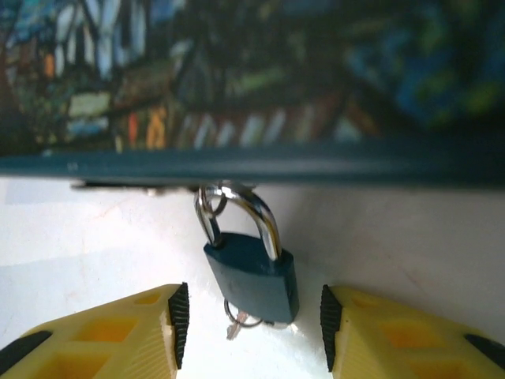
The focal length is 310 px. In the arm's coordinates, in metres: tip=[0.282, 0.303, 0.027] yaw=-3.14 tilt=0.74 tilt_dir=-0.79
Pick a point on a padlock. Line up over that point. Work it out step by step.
Padlock: pixel (252, 272)
Where the gripper would land: (255, 300)
Offset right in the picture ≈ 0.003 m
Offset up in the picture ≈ 0.010 m
Picture right, in the arm's axes = (cos(yaw), sin(yaw)) = (cos(-3.14), sin(-3.14)) = (-1.000, -0.002)
Picture up, in the arm's axes = (-sin(yaw), cos(yaw)) = (0.002, -1.000)
Move = offset right · picture right + offset up · picture up = 0.003 · (-1.000, -0.002) + 0.010 · (0.002, -1.000) = (-0.003, -0.010) m
Target = tip + move = (0.282, 0.303) + (-0.003, -0.010) = (0.279, 0.293) m
Length of the move = √((-0.003)² + (-0.010)²) = 0.010 m
Lined up before moving (within 0.02 m)? 0.010 < 0.02, so yes
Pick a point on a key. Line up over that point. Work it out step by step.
Key: pixel (235, 326)
Where the gripper would land: (255, 300)
Offset right in the picture ≈ -0.017 m
Offset up in the picture ≈ -0.016 m
Picture right, in the arm's axes = (cos(yaw), sin(yaw)) = (cos(-3.14), sin(-3.14)) = (-1.000, -0.002)
Picture up, in the arm's axes = (-sin(yaw), cos(yaw)) = (0.002, -1.000)
Move = offset right · picture right + offset up · picture up = -0.017 · (-1.000, -0.002) + (-0.016) · (0.002, -1.000) = (0.017, 0.016) m
Target = tip + move = (0.282, 0.303) + (0.017, 0.016) = (0.299, 0.319) m
Length of the move = √(0.017² + 0.016²) = 0.023 m
Lined up before moving (within 0.02 m)? 0.023 ≥ 0.02, so no
